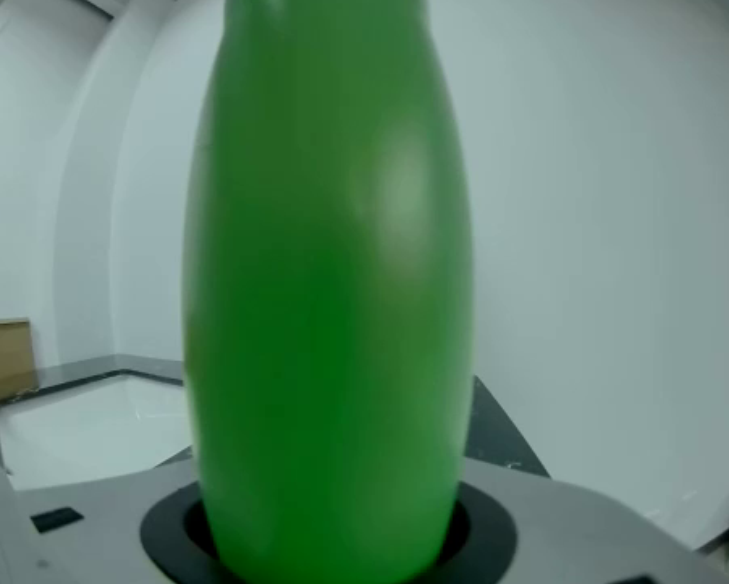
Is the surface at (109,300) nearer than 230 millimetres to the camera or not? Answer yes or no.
no
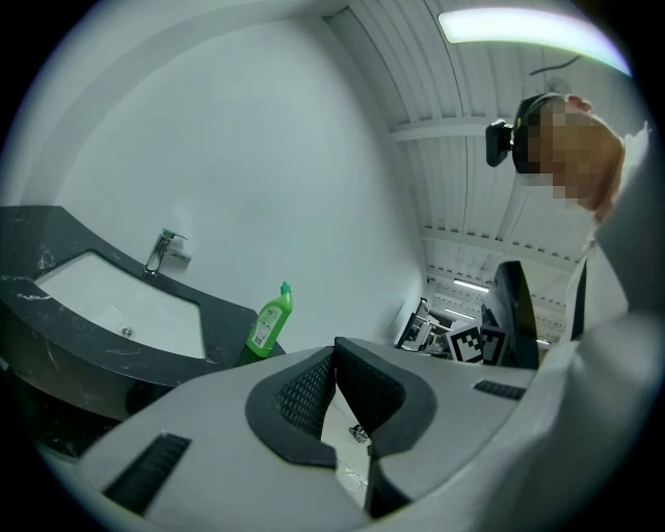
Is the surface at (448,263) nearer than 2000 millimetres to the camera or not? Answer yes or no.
no
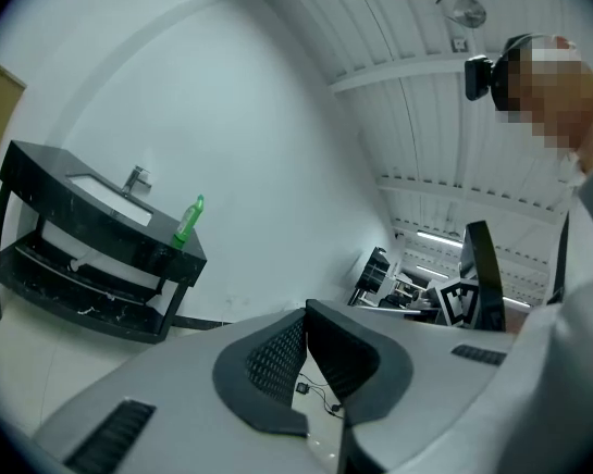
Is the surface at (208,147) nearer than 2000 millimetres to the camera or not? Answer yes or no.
yes
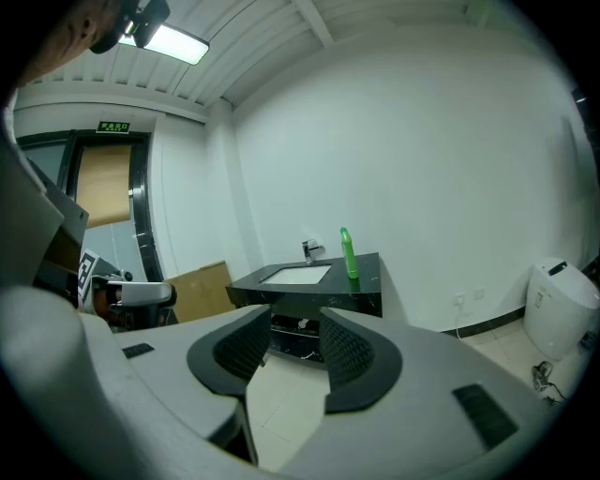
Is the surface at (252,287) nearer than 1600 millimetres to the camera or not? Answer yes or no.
yes
